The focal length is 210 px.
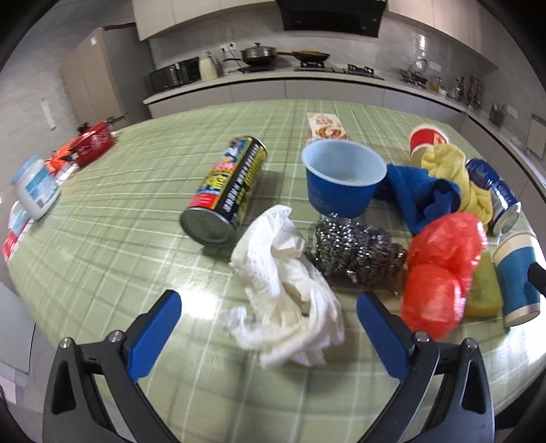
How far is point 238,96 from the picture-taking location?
4.515 feet

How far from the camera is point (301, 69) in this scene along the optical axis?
1.22 meters

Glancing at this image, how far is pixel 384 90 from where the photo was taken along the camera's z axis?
108.4cm

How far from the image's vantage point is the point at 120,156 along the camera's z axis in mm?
382

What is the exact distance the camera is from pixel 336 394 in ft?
0.31

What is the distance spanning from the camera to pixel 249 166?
18.6 cm

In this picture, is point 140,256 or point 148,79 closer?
point 140,256

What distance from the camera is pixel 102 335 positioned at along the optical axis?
0.416 ft

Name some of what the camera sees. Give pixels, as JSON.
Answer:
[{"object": "crumpled tissue", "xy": [287, 293]}]

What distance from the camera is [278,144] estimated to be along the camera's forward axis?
291mm

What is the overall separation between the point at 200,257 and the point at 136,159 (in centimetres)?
31.0

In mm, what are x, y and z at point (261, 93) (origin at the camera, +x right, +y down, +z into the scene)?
(-33, -1056, 1334)

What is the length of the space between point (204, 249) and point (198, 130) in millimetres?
313

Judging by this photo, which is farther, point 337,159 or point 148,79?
point 148,79

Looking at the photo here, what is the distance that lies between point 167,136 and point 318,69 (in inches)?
57.77

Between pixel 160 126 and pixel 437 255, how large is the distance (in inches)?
24.31

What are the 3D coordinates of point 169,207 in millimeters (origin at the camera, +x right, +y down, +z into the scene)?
(-115, -30, 227)

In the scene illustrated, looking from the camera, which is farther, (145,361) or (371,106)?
(371,106)
